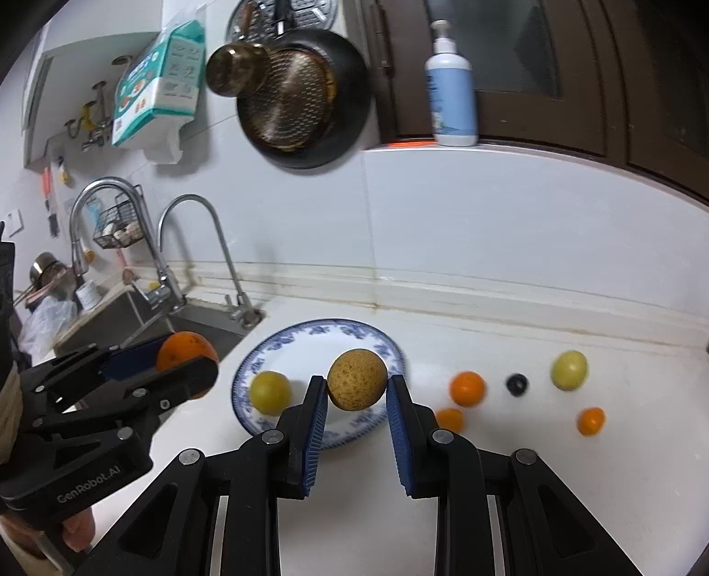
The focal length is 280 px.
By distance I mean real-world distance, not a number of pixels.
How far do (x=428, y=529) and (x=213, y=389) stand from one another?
31.2 centimetres

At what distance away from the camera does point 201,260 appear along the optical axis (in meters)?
0.629

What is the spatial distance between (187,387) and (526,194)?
1.278 feet

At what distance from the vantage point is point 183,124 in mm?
387

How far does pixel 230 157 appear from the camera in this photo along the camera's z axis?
1.457 ft

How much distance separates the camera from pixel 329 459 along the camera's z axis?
237 mm

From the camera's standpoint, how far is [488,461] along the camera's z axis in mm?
65

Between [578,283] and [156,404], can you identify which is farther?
[578,283]

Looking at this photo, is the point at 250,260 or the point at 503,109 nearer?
the point at 503,109

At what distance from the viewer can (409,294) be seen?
0.429 meters

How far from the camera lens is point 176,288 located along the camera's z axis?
0.588 meters

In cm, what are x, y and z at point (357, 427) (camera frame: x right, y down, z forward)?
(0.3, 13.9, 25.8)

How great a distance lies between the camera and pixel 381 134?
1.290ft

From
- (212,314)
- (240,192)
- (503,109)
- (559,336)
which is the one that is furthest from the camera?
(212,314)

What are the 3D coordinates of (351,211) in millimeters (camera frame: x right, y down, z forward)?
(-4, -115, 414)

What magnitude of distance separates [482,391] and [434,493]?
23.3cm

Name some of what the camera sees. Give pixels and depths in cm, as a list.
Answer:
- dark plum (517, 384): 26.0 cm
- yellow fruit (269, 392): 27.5 cm
- green-yellow fruit (568, 369): 24.3 cm
- speckled yellow-brown fruit (357, 380): 10.7 cm

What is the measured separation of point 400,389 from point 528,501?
6.5cm
